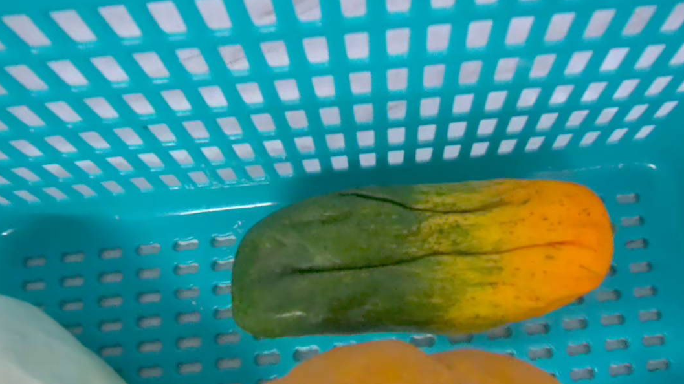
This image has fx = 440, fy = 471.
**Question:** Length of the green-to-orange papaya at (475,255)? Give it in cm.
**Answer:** 12.2 cm.

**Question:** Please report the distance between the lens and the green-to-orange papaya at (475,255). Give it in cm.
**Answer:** 13.2 cm.

